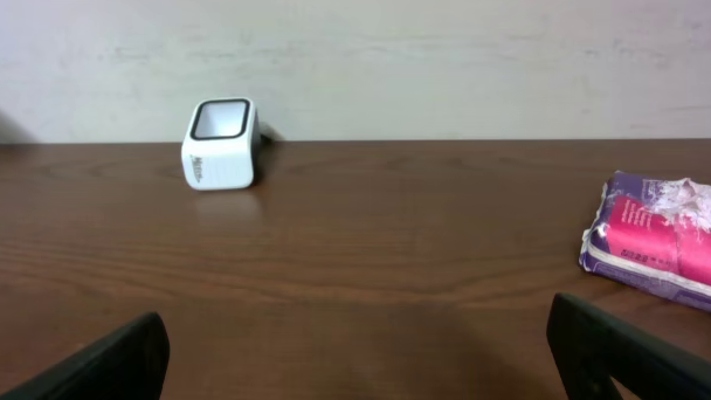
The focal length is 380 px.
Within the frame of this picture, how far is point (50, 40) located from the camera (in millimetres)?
564

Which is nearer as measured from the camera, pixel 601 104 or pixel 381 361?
pixel 381 361

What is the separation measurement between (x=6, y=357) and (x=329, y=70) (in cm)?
47.6

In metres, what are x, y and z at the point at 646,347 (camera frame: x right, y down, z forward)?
(0.051, 0.026, 0.067)

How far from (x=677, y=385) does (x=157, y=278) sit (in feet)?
1.256

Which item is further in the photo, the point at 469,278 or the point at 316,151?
the point at 316,151

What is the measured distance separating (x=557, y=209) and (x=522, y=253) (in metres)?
0.099

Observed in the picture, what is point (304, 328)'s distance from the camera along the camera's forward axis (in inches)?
11.93

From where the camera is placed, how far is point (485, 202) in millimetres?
451

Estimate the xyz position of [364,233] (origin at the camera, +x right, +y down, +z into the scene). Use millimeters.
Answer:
(9, 36, 408)

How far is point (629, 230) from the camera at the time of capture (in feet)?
1.026

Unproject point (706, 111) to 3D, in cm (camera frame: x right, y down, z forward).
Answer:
(50.6, -12.7, 55.5)

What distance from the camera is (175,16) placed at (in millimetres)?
534

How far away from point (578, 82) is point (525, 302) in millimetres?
381

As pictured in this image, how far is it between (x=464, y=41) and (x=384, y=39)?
0.365 feet

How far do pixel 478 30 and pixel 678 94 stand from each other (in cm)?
30.3

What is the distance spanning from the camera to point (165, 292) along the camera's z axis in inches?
13.32

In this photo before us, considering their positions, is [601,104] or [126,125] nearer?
[601,104]

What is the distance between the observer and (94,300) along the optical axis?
1.093 ft

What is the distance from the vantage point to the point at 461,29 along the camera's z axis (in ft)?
1.698

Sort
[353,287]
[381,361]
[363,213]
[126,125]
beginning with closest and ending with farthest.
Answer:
[381,361] < [353,287] < [363,213] < [126,125]

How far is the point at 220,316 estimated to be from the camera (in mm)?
314

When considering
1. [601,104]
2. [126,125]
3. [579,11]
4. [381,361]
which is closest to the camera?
[381,361]
